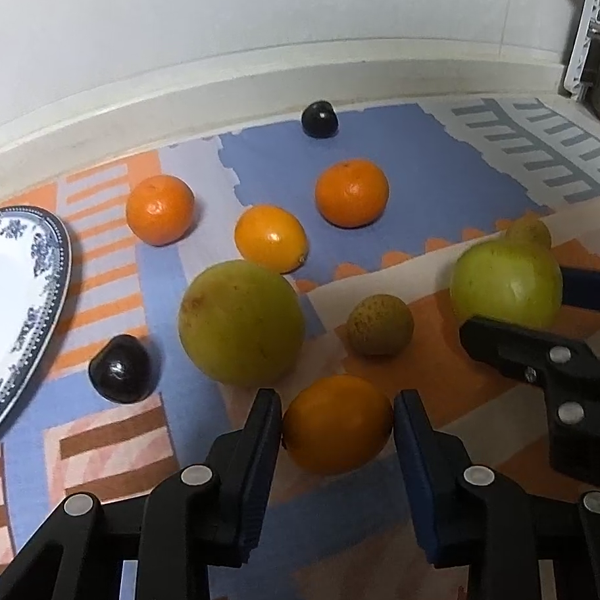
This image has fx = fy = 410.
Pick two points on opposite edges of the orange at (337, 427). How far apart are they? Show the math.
True size ≈ 3.0 cm
Edge pixels: (337, 374), (337, 474)
Size in pixels = 474 - 374 = 100 px
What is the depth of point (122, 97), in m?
0.268
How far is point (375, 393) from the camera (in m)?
0.120
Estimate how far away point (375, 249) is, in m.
0.217
